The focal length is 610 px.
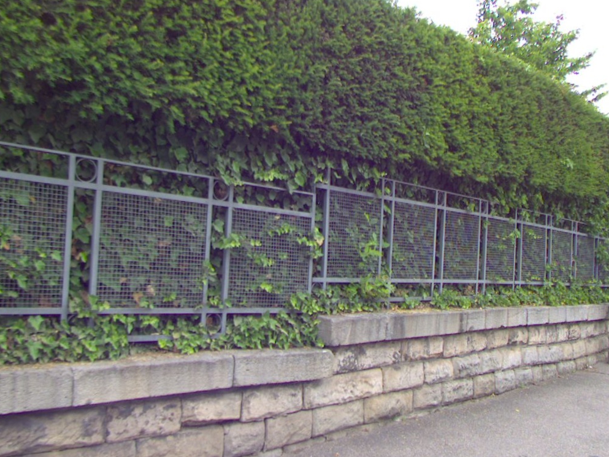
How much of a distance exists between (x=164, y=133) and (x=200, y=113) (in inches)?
9.8

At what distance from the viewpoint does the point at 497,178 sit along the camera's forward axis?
6.28 metres

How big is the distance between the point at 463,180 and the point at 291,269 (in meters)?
2.49

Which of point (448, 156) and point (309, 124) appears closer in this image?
point (309, 124)

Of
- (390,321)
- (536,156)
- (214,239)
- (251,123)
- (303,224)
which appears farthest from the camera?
(536,156)

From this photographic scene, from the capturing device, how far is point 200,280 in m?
3.64

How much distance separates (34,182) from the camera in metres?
3.11

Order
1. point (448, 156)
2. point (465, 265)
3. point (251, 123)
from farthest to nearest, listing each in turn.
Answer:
point (465, 265)
point (448, 156)
point (251, 123)

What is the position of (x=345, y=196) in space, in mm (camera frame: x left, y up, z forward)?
(-306, 228, 4635)

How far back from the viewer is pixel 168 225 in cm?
359

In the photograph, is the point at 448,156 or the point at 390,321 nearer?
the point at 390,321

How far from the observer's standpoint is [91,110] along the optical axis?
316 centimetres

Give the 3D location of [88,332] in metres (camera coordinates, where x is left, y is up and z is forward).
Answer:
(1.14, -0.53, 3.13)

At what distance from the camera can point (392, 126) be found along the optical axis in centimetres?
473

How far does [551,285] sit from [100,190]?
5.73 meters

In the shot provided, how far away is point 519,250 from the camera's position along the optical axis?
688 cm

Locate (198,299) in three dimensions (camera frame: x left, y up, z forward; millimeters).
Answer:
(649, -414, 3675)

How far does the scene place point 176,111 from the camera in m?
3.48

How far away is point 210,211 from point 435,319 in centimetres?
231

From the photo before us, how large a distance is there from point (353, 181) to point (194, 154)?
1433mm

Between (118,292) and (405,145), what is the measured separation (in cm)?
258

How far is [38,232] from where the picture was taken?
10.2 feet

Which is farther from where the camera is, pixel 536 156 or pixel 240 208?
pixel 536 156
